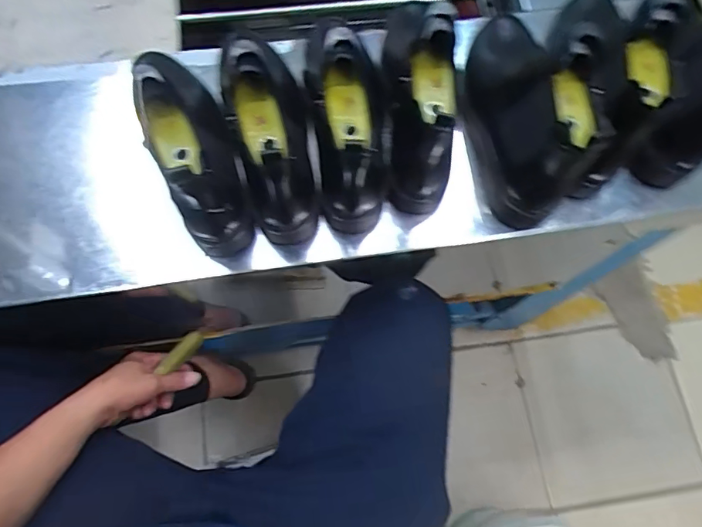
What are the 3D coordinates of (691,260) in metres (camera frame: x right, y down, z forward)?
(0.970, -0.010, 1.390)

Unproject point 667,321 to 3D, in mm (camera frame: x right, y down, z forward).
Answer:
(836, 152, 1289)

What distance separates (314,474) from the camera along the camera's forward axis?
494mm

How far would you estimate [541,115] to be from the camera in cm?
46.1

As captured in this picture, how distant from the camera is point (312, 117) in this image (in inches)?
22.11

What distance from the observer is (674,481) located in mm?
1157

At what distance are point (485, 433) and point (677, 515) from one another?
450mm

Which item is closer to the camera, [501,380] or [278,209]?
[278,209]

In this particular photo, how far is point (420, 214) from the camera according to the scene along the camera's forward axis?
0.546 m

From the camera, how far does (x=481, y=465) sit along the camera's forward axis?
1190 mm

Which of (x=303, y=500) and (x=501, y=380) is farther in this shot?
(x=501, y=380)

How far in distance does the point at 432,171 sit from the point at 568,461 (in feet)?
3.223

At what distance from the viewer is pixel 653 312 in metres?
1.282

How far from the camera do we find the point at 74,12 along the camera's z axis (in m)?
0.705

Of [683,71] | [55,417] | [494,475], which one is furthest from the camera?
[494,475]

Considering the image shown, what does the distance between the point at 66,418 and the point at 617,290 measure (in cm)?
125.4

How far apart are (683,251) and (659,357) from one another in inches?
13.12

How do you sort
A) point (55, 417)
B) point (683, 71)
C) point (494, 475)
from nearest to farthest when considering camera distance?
1. point (683, 71)
2. point (55, 417)
3. point (494, 475)

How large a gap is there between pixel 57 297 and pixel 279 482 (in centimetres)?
30.3

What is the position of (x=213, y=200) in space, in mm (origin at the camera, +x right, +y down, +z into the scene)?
(-121, -55, 429)

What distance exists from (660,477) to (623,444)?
0.110m

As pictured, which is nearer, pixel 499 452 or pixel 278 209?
pixel 278 209

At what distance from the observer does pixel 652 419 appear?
1.202 metres
